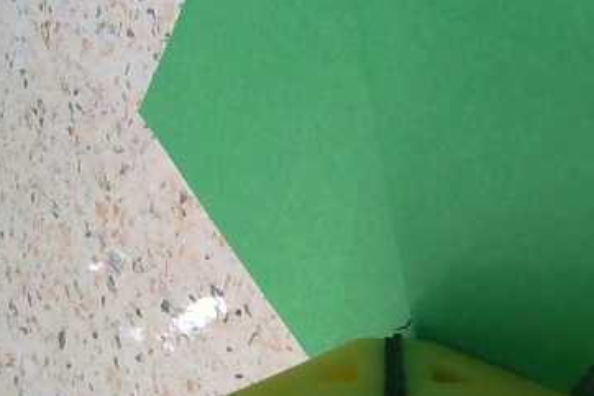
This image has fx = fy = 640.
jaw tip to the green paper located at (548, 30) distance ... 5 centimetres
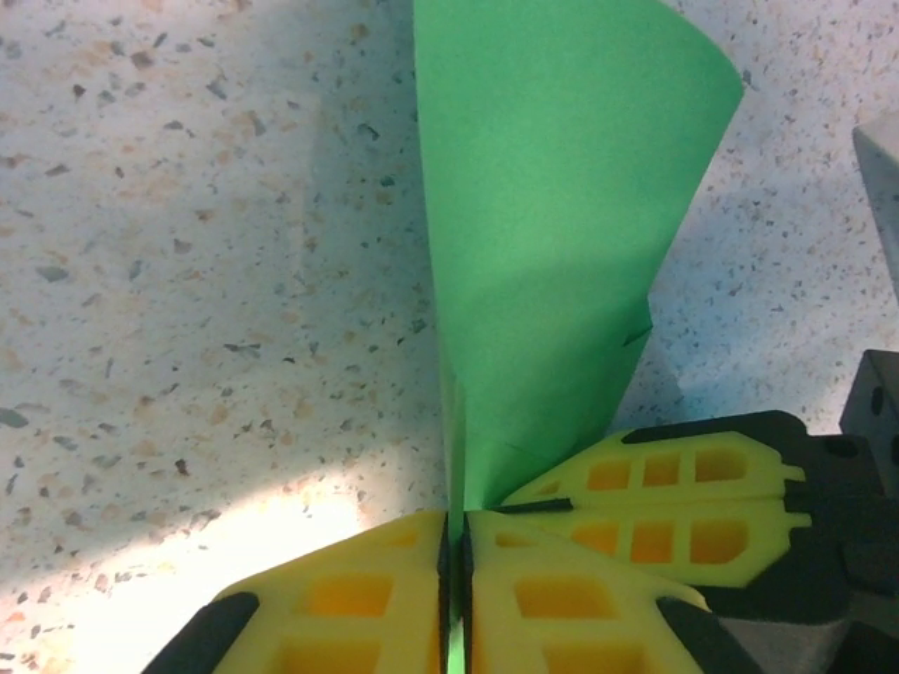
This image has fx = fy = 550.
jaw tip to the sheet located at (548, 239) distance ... 7 centimetres
